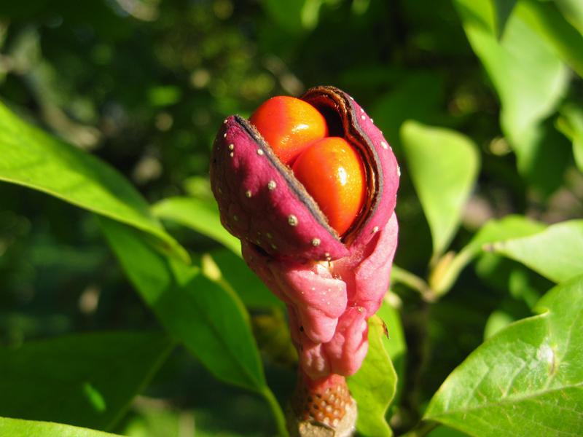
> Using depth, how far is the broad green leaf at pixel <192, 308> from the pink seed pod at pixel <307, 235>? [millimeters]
63 mm
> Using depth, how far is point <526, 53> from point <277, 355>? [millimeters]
87 mm
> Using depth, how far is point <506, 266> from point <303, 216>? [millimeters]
110 mm
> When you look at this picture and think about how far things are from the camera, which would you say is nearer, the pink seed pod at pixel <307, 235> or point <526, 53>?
the pink seed pod at pixel <307, 235>
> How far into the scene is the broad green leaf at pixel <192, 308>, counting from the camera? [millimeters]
177 mm
